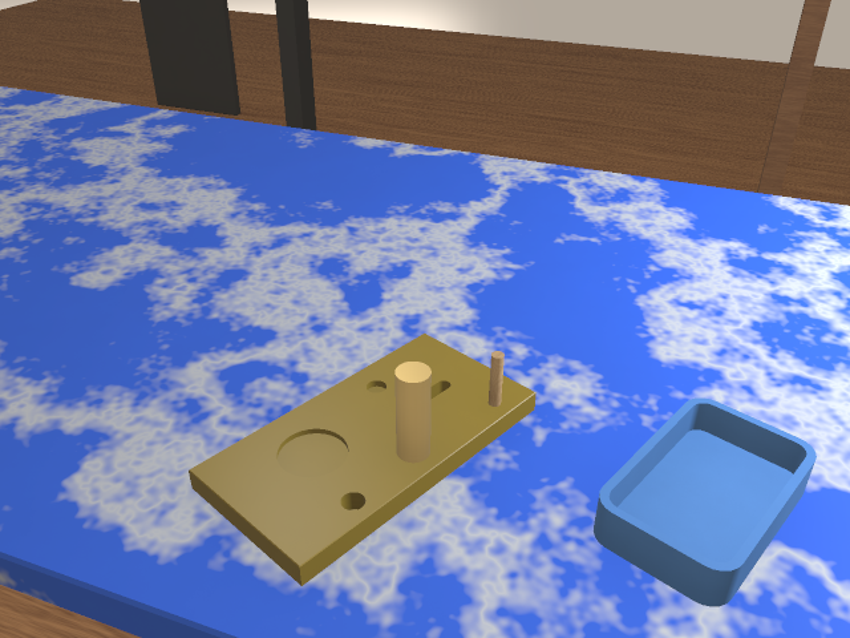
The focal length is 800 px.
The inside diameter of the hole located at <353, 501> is 14 mm.
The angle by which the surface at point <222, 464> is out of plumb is 90°.
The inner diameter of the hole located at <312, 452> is 42 mm.
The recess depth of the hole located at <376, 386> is 5 mm.
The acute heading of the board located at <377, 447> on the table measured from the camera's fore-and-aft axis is 43°.
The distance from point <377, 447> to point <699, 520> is 188 mm.
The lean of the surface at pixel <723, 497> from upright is 90°.
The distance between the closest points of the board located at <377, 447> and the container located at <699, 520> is 83 mm.
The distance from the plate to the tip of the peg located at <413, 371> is 59 mm.
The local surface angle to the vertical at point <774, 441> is 1°.
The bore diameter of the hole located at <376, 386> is 13 mm.
